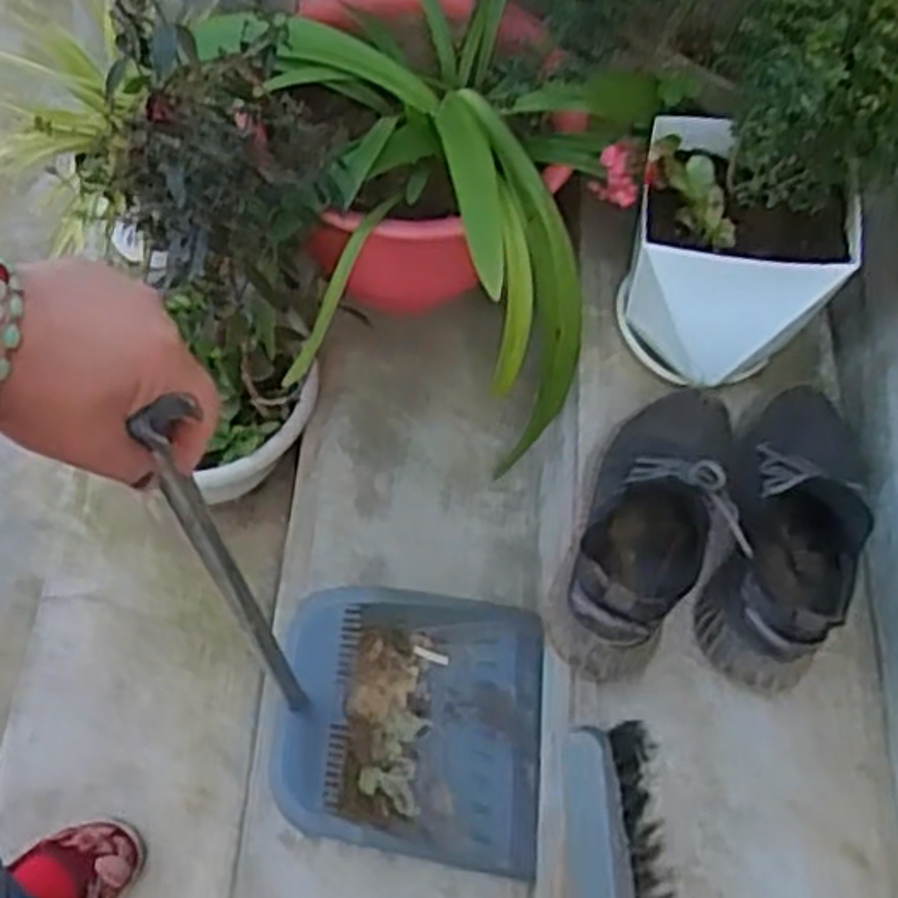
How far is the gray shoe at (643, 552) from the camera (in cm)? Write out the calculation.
Edges: (704, 392), (603, 681)
Actual size across the line of sight ≈ 25.6 cm
Apparent size = √((704 - 603)² + (681 - 392)²) = 306 px
Focal length ≈ 1060 px
Distance from the camera = focal length × actual size / apparent size = 1060 × 25.6 / 306 = 88.7 cm
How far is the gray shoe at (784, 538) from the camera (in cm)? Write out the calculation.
Edges: (823, 392), (752, 688)
Actual size across the line of sight ≈ 24.9 cm
Apparent size = √((823 - 752)² + (688 - 392)²) = 304 px
Distance from the camera = focal length × actual size / apparent size = 1060 × 24.9 / 304 = 86.8 cm
